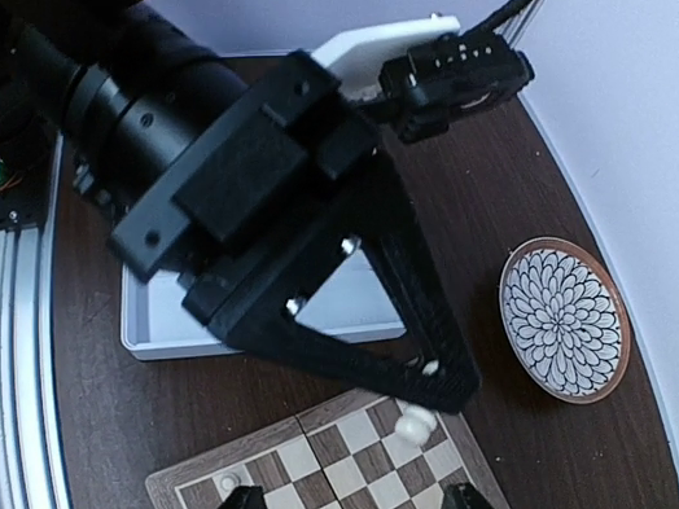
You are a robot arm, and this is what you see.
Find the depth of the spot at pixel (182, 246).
3.6 inches
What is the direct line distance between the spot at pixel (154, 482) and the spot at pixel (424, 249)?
12.3 inches
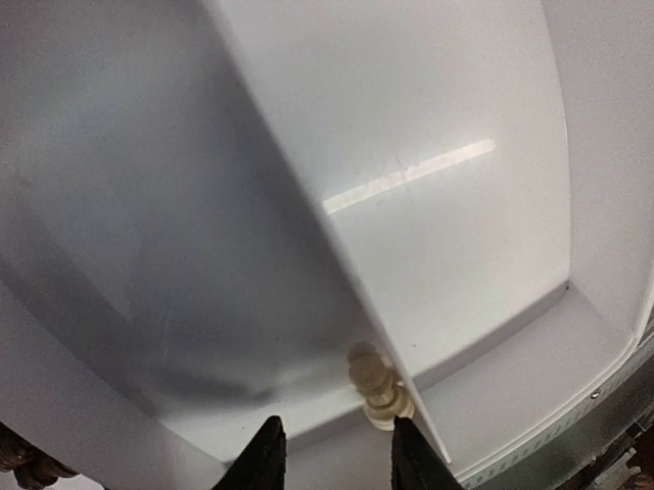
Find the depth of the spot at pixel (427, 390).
4.8 inches
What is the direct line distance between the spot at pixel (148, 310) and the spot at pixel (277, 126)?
2.1 inches
